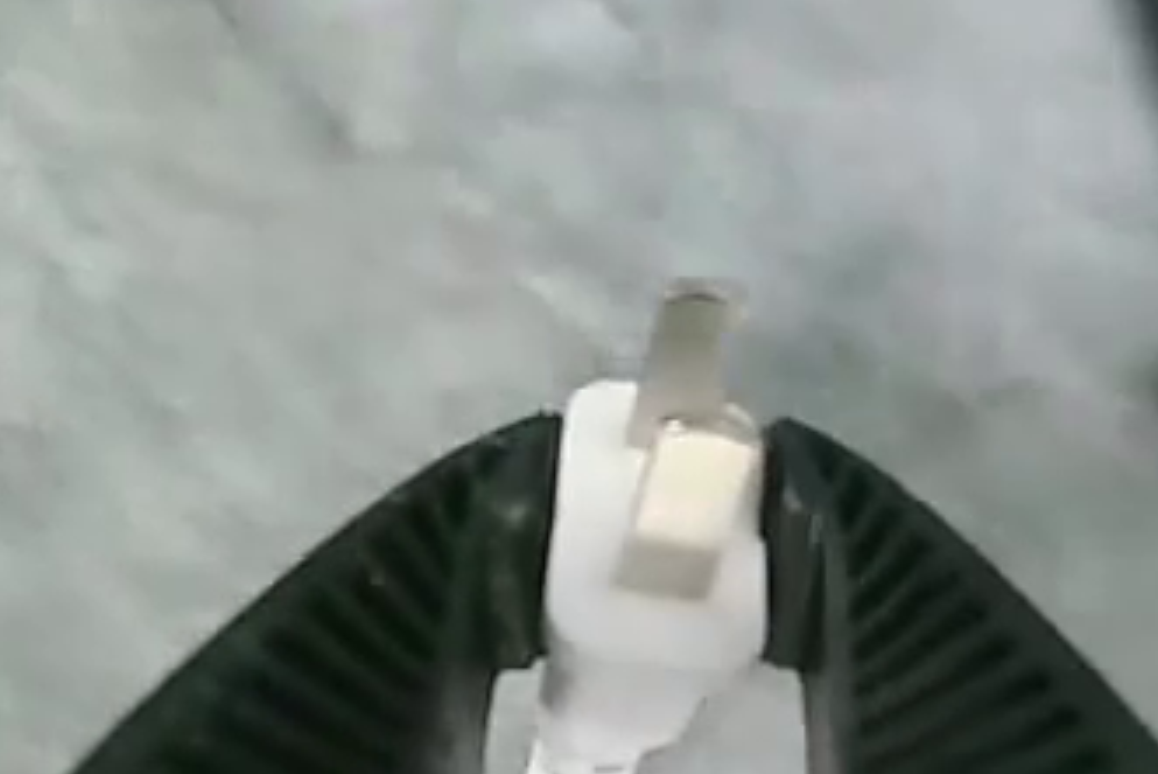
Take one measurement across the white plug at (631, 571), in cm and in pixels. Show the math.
Physical size ≈ 1.6 cm
Endpoints: (550, 563), (763, 586)
Apparent size = √((763 − 550)² + (586 − 563)²) = 214 px
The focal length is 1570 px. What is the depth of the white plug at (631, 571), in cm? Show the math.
Distance = focal length × physical size / apparent size = 1570 × 1.6 / 214 = 11.7 cm
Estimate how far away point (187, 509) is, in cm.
15.1
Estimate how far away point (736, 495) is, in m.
0.113
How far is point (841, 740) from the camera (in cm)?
9.5
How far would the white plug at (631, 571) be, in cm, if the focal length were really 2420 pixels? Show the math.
Distance = focal length × physical size / apparent size = 2420 × 1.6 / 214 = 18.1 cm
